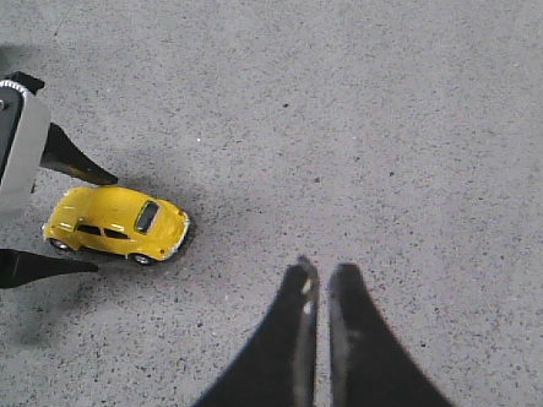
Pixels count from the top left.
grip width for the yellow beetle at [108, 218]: 4.7 centimeters.
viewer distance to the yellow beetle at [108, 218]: 42.9 centimeters.
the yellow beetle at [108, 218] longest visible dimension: 10.1 centimeters.
